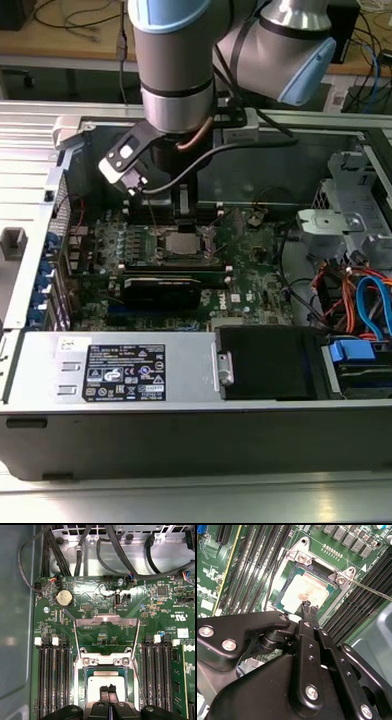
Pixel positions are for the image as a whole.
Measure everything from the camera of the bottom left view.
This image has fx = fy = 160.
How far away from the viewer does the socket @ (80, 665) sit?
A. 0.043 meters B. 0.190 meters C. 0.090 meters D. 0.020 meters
B
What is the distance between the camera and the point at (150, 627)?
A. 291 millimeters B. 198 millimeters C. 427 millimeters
B
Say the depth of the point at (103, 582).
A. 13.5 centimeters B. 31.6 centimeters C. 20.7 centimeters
C
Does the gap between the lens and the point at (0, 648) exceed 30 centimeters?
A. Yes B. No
B
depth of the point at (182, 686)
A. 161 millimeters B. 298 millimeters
A
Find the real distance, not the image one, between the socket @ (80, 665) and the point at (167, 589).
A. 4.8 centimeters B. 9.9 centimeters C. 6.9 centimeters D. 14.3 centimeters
D
